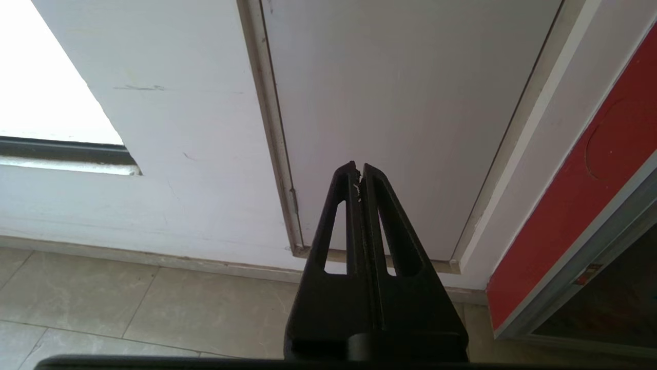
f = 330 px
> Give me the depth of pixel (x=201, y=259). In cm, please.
129.9 centimetres
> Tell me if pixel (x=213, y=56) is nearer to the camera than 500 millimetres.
no
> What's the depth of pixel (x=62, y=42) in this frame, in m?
0.710 metres
